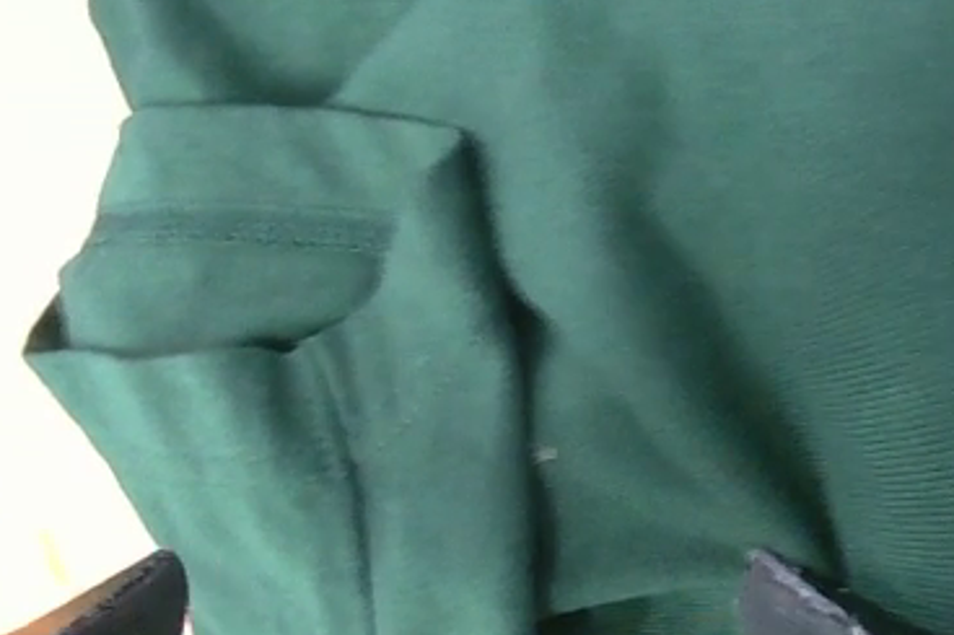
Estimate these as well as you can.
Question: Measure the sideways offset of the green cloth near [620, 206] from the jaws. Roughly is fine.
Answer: right 2 centimeters

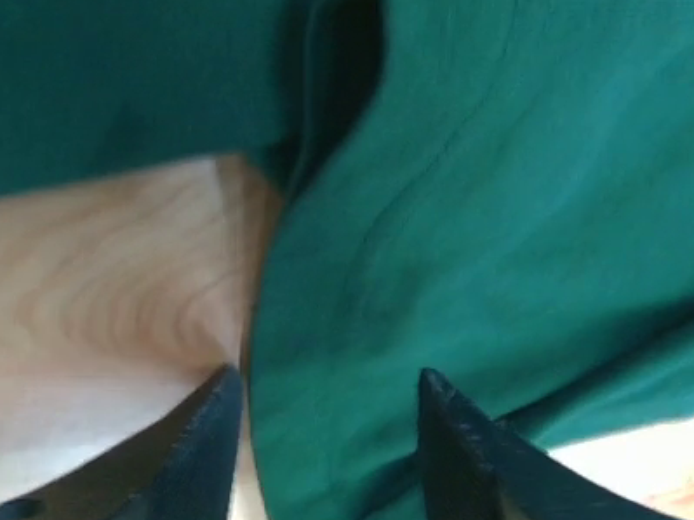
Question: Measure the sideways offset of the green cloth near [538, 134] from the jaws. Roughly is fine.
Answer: right 4 centimeters

